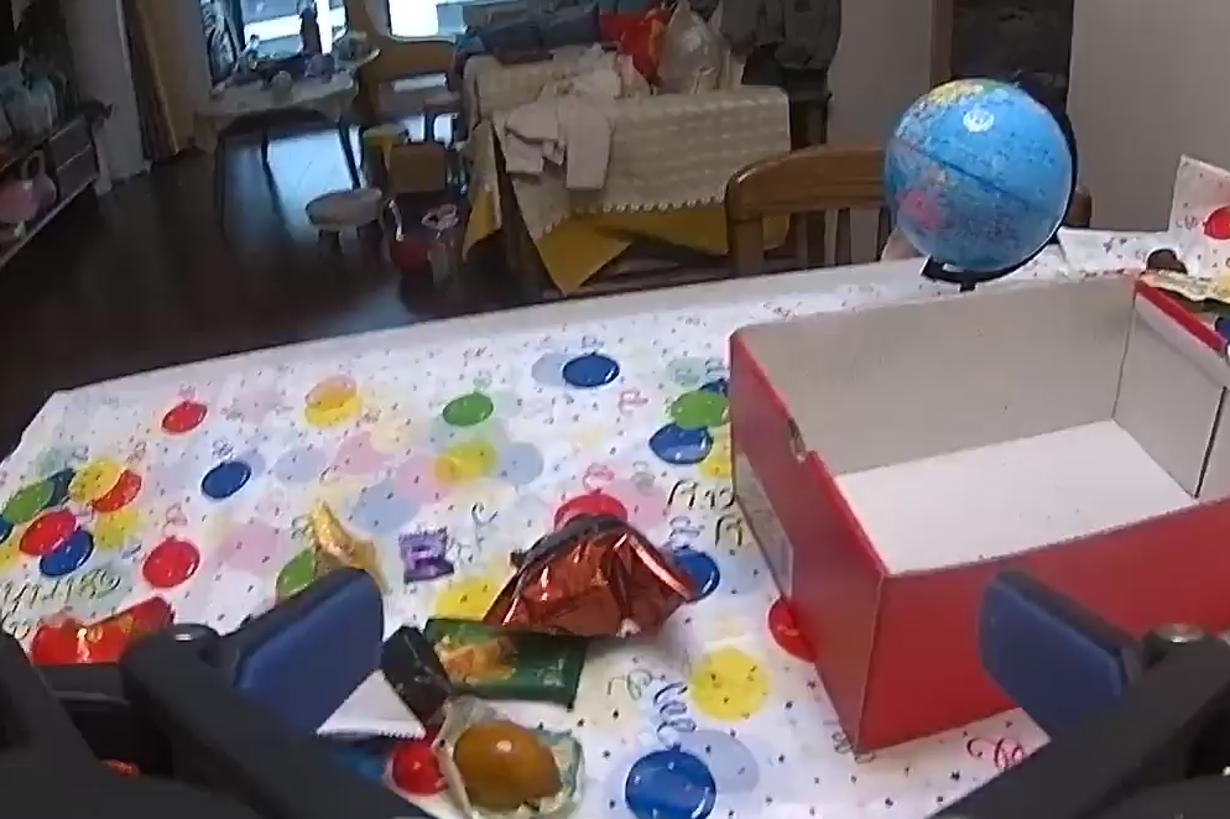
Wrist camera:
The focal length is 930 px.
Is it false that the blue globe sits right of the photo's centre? No.
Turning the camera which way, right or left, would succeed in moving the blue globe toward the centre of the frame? Right.
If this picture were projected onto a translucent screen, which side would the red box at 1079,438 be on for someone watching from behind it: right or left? Left.
